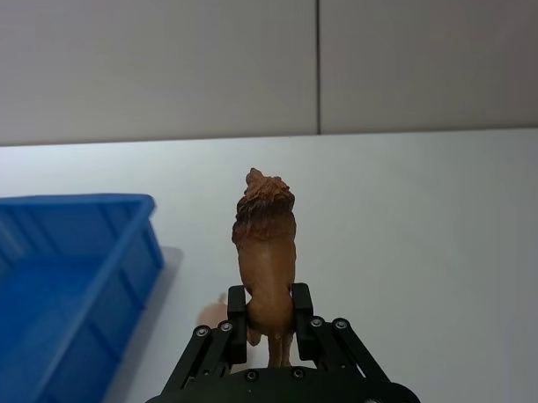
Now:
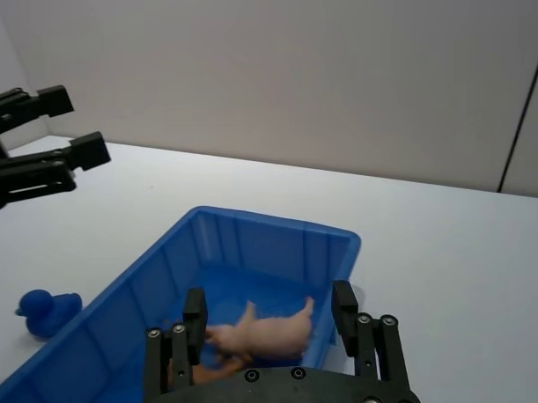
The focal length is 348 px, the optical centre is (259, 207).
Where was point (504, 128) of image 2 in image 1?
[304, 72]
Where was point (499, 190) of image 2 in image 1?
[319, 132]
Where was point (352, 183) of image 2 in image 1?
[186, 147]
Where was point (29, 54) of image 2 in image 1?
out of view
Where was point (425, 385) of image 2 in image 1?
hidden
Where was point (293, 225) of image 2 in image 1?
[88, 199]
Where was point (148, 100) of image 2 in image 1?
out of view
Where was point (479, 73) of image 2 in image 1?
[269, 22]
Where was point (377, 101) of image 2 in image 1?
[189, 61]
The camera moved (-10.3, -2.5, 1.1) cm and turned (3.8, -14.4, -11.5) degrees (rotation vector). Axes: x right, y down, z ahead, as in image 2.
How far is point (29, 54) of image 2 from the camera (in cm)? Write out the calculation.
Match in image 1: out of view, so can't triangulate
Depth by eye ~ 78.3 cm
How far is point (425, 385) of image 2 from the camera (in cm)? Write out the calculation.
Match in image 1: hidden, so can't triangulate
Depth by eye ~ 26.4 cm
